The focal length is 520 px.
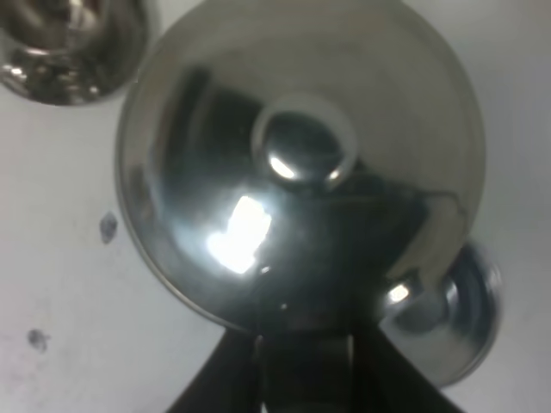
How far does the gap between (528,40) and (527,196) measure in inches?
3.90

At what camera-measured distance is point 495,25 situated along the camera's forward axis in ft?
1.090

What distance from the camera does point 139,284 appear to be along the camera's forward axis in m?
0.296

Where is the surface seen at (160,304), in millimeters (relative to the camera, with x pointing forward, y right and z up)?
(296, -66, -54)

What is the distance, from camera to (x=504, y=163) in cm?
32.5

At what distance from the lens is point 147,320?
29.5 cm

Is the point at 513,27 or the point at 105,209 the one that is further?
the point at 513,27

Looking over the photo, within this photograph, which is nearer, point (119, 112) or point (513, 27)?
point (119, 112)

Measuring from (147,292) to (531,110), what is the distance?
258 millimetres

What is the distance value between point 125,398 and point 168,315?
1.95 inches

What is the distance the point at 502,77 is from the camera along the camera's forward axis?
0.330 m

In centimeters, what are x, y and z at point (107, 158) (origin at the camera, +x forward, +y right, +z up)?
(30.0, -9.7, 2.8)

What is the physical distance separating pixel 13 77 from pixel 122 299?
0.135 meters

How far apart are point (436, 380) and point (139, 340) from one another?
0.172 meters

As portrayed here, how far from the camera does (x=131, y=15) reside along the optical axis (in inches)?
11.94

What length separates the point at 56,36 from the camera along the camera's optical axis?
10.57 inches

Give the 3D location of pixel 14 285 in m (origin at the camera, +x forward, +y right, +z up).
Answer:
(0.289, -0.144, -0.042)

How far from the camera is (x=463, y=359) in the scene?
0.310m

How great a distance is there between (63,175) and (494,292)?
26.0cm

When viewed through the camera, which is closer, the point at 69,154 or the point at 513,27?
the point at 69,154

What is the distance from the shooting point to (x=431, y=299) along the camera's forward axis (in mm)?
309
